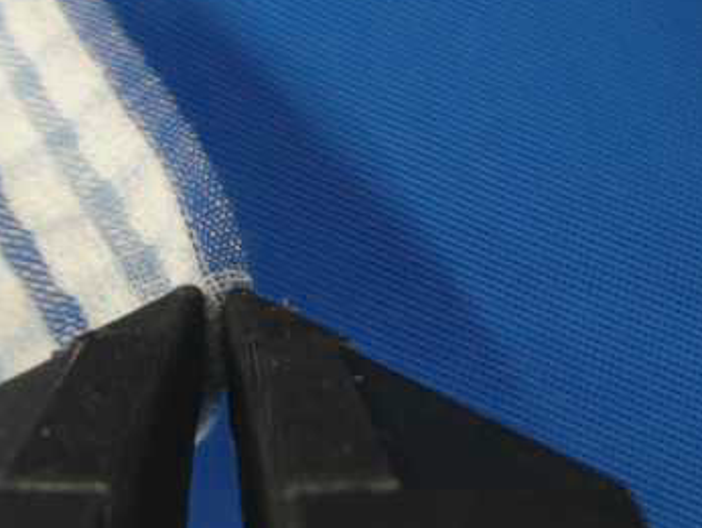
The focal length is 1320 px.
Camera distance of point column 262, row 204?
=> It's 0.226 m away.
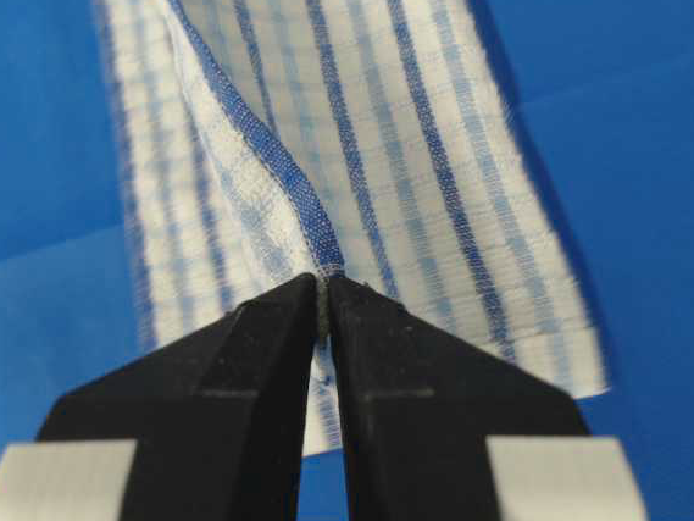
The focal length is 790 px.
Camera distance of point column 545, row 125?
=> It's 0.245 m away.
